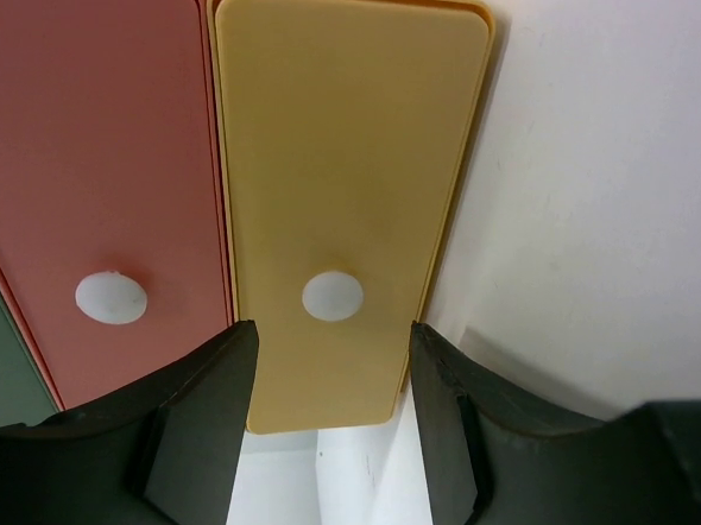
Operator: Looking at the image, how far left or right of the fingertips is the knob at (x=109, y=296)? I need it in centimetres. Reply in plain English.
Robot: The left/right gap between the gripper fingers and the knob at (x=109, y=296) measures 7.0 centimeters left.
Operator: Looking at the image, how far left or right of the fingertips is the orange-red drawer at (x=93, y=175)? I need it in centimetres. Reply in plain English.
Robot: The left/right gap between the gripper fingers and the orange-red drawer measures 6.3 centimeters left.
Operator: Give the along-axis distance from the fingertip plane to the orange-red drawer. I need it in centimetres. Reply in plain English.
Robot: Along where the gripper points, the separation between its tips and the orange-red drawer is 2.1 centimeters.
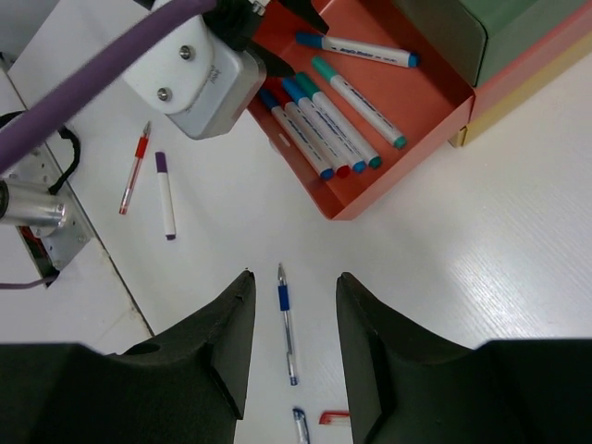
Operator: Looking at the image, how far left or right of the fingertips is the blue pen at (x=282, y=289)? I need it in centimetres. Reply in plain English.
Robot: The left/right gap between the gripper fingers and the blue pen at (x=282, y=289) measures 1.9 centimeters left.
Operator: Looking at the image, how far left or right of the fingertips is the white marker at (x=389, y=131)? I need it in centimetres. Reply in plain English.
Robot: The left/right gap between the gripper fingers and the white marker at (x=389, y=131) measures 7.9 centimeters right.
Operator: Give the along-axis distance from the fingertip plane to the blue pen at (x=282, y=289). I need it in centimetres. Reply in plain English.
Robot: Along where the gripper points, the separation between its tips and the blue pen at (x=282, y=289) is 14.1 centimeters.
